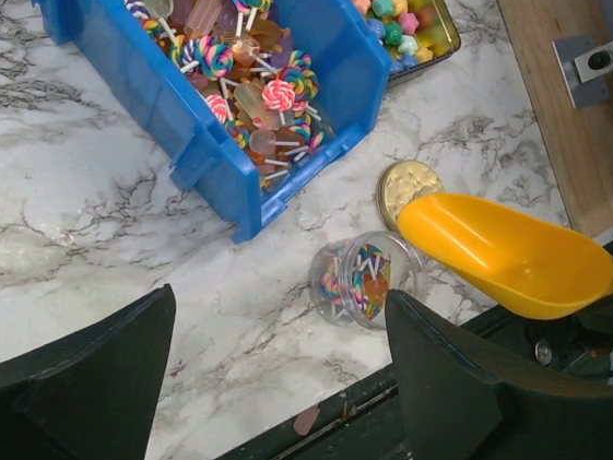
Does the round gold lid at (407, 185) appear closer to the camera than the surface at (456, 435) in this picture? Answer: No.
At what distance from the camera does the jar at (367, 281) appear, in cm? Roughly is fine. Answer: It's about 36cm away.
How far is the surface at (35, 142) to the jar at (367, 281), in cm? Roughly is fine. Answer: approx 27cm
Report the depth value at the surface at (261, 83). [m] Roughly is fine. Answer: That's 0.35m.
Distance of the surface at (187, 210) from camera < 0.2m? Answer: No.
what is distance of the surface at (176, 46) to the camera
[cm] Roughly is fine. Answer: Close to 30cm.
